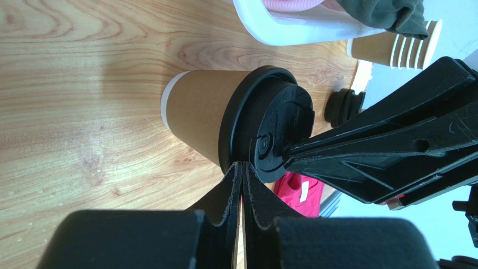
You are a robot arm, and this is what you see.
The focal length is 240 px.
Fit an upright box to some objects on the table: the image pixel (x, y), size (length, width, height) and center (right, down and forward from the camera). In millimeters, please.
brown paper cup: [194, 104]; [63, 14, 75]; [-37, -23, 183] mm

